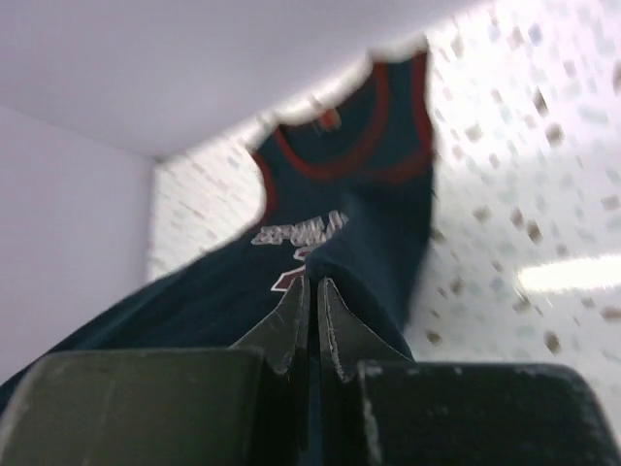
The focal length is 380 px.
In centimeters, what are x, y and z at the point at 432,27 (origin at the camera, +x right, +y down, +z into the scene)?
(16.7, -31.0, 55.4)

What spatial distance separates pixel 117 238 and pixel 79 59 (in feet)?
1.35

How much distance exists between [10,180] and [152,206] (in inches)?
11.52

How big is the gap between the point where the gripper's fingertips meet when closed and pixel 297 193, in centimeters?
51.2

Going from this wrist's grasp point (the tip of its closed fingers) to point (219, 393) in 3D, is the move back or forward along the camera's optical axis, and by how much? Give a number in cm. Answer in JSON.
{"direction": "back", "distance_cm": 11.8}

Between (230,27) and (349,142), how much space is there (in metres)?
0.24

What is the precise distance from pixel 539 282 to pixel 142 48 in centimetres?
64.0

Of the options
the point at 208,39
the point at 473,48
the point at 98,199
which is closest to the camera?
the point at 473,48

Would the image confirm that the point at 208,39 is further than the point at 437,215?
Yes

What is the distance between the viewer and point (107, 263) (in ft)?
2.83

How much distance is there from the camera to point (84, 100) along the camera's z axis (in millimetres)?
713

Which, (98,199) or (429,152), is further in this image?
(98,199)

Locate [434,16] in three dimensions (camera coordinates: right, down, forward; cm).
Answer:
(16.7, -31.9, 54.4)

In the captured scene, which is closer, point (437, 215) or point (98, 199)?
point (437, 215)

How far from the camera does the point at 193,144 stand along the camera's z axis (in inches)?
35.21

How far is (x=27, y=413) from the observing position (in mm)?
30

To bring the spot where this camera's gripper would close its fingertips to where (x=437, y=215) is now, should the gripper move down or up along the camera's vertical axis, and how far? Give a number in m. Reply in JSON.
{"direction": "up", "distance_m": 0.049}

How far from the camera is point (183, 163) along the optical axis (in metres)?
0.91

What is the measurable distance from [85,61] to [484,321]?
0.70 m

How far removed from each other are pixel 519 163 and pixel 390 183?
16.2cm

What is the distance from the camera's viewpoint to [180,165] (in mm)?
914

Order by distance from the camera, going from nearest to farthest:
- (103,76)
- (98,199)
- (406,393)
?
(406,393) < (103,76) < (98,199)

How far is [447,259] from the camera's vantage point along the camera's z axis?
0.48m

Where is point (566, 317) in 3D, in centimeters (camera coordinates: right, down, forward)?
(25.8, 8.2, 39.3)

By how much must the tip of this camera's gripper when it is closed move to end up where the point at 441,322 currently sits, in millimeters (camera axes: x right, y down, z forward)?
(155, 86, 322)

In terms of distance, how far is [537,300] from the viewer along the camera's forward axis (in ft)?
1.35

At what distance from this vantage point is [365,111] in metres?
0.60
